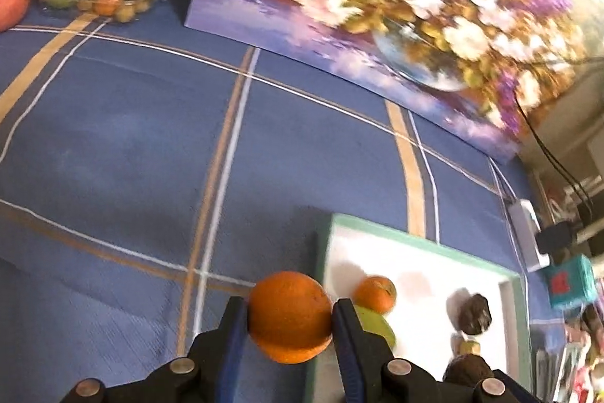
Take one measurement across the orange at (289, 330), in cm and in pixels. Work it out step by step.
Real size ≈ 3.5 cm
Edge pixels: (289, 271), (289, 363)
Apparent size = 363 − 271 = 92 px
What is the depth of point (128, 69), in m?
0.268
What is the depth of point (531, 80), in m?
0.360
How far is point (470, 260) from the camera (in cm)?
30.1
